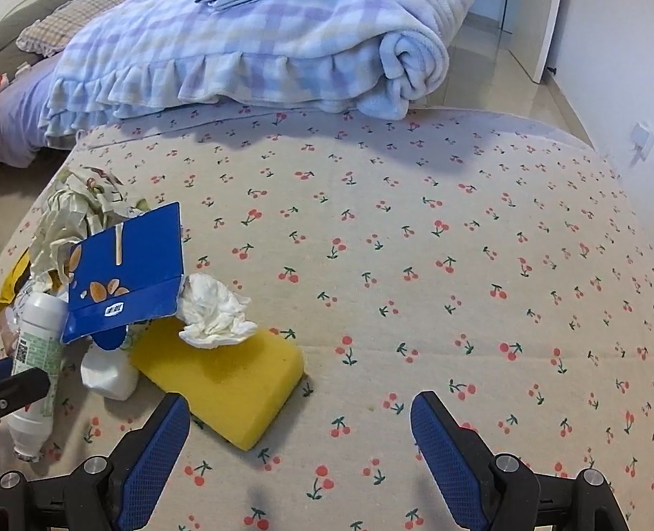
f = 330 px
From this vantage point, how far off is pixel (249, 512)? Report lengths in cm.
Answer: Around 13.9 cm.
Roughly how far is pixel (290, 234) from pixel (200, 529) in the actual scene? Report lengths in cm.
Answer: Around 21.1 cm.
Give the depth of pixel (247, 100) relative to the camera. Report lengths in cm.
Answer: Around 31.4 cm.
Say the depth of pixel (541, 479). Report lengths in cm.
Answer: Around 6.2 cm.
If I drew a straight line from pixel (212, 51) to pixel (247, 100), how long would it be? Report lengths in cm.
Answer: Around 7.3 cm.
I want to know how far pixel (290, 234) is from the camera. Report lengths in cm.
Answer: Around 25.4 cm.
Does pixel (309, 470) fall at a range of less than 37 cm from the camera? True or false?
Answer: True.
